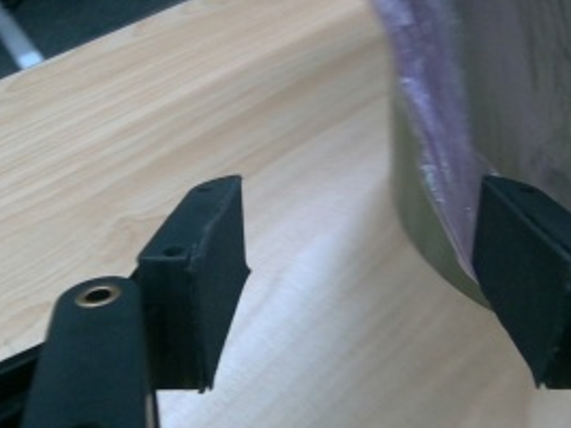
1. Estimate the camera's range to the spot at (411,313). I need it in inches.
7.6 in
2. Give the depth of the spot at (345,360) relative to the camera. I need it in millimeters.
184 mm
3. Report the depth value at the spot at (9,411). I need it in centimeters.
6.9 cm
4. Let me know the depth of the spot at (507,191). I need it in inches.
3.6 in
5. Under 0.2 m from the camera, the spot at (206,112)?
no
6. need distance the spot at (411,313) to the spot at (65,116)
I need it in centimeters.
23.8 cm
